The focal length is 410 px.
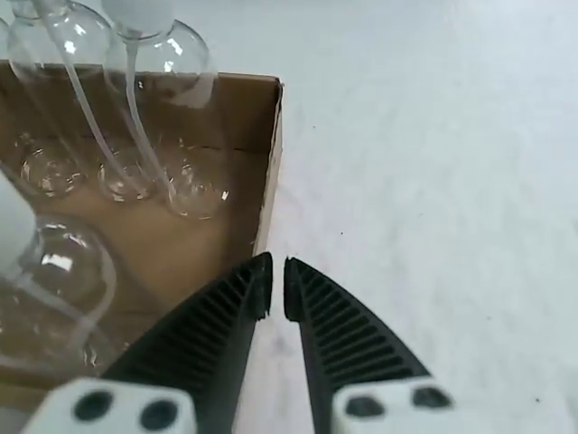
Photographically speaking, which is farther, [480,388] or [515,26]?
[515,26]

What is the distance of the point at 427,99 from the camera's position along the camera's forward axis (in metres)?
0.273

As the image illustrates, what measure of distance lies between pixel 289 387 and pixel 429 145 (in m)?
0.163

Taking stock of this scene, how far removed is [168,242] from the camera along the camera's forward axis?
0.695 feet

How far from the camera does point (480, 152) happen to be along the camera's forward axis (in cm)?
24.6

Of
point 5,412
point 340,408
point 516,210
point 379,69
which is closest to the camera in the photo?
point 340,408

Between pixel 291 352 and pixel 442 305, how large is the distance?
0.074 meters

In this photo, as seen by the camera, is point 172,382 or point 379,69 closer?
point 172,382

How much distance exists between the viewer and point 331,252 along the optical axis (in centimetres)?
20.8

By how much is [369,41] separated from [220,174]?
0.549ft

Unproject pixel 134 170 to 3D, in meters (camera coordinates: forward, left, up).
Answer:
(0.227, 0.092, 0.026)

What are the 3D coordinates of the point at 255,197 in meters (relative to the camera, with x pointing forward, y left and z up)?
(0.228, 0.024, 0.011)

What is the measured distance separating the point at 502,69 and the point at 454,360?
0.216 m

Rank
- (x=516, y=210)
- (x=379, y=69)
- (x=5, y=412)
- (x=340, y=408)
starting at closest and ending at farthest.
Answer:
(x=340, y=408)
(x=5, y=412)
(x=516, y=210)
(x=379, y=69)

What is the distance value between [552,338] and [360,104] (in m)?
0.173

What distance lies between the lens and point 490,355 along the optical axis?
0.178 metres

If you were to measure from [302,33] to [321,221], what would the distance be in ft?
0.578

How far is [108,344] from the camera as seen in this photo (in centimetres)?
18.2

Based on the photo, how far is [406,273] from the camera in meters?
0.201

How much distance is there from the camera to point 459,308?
0.624 feet

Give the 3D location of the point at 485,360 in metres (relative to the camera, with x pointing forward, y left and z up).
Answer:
(0.177, -0.081, -0.062)

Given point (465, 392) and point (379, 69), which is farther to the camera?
point (379, 69)

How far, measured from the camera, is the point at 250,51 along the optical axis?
1.005 feet
